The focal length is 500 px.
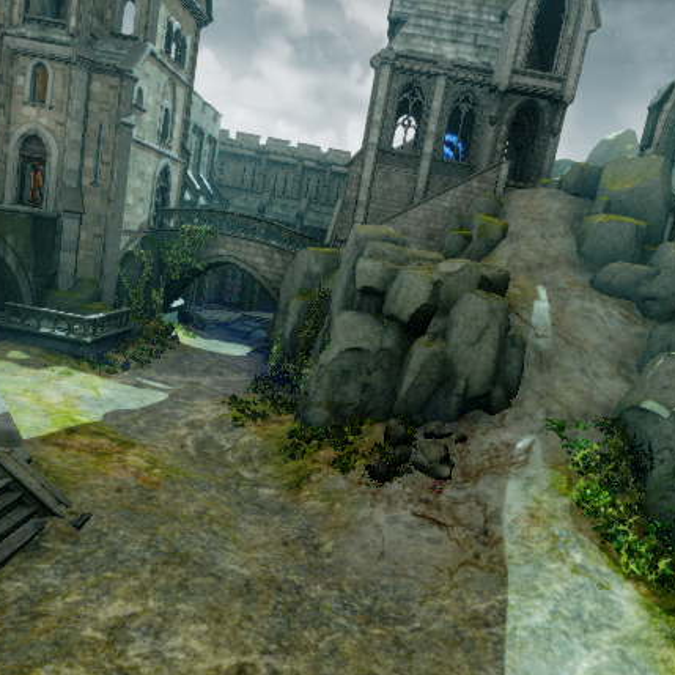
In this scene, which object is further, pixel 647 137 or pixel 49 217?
pixel 647 137

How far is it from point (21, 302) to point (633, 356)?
25863 mm

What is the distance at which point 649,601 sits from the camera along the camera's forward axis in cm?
1049

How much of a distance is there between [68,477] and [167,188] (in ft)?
74.1

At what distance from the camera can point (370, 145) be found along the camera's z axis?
2980 cm

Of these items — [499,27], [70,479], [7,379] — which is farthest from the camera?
[499,27]

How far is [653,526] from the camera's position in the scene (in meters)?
11.8

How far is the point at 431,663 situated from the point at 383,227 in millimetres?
17921

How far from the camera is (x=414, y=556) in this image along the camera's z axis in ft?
39.7

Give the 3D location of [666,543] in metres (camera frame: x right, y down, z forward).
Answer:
(7.60, 4.73, 11.43)

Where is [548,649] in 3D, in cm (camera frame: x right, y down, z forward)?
(399, 586, 949)

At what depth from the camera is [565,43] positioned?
27.6 meters

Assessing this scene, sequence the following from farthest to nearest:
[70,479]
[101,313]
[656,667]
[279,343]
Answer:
1. [279,343]
2. [101,313]
3. [70,479]
4. [656,667]

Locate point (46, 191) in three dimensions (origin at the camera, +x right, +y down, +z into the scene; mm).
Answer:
(-14448, -7340, 25510)

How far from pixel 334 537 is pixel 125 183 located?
20698 mm

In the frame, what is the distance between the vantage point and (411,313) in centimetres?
1801

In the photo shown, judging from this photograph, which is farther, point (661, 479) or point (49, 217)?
point (49, 217)

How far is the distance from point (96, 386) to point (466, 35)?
2801cm

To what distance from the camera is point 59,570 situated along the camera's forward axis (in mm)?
9665

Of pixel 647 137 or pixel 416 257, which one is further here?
pixel 647 137

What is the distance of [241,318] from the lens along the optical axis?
143 ft

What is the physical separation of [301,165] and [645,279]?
117 feet

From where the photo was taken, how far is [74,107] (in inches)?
963
